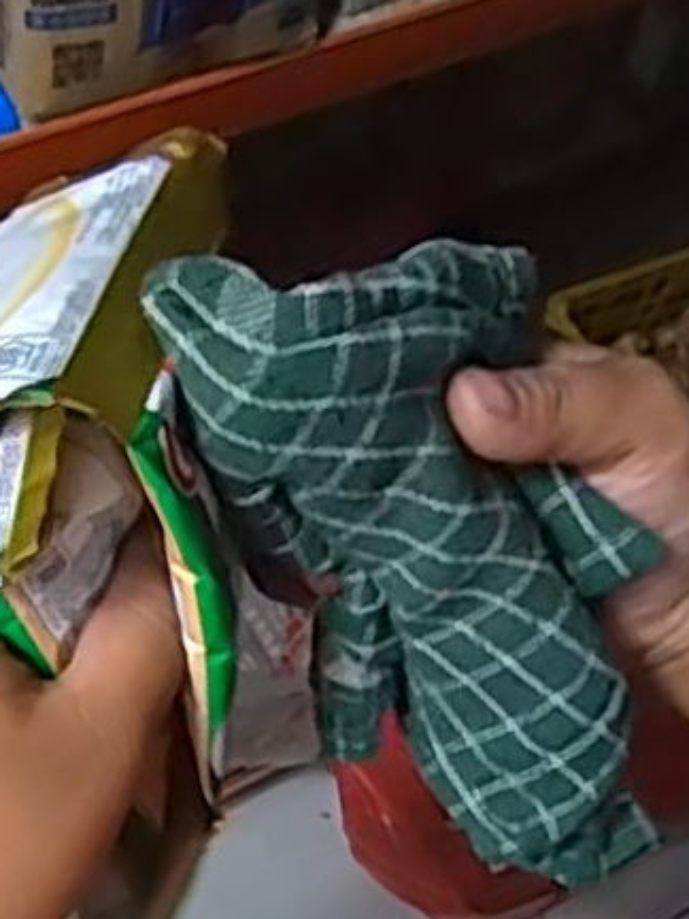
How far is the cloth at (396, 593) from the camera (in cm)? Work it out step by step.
Edges: (329, 276), (597, 882)
Actual size ≈ 14.8 cm
Size in the image = √((597 - 329)² + (882 - 276)²) = 663 px
Focal length ≈ 1370 px
Depth = focal length × actual size / size in the image = 1370 × 14.8 / 663 = 30.6 cm
